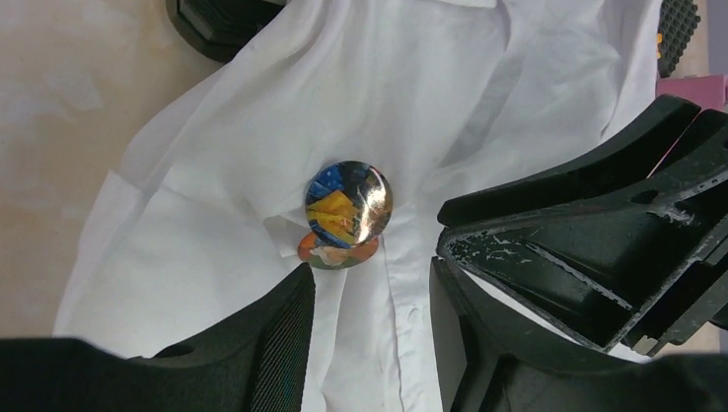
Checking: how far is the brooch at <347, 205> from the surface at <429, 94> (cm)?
6.6 centimetres
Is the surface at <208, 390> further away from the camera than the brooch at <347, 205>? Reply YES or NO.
NO
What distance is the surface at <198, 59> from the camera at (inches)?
8.5 inches
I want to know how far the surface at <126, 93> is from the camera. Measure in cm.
19.8 centimetres
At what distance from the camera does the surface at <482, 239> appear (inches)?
6.9 inches
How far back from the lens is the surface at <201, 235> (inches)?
8.4 inches
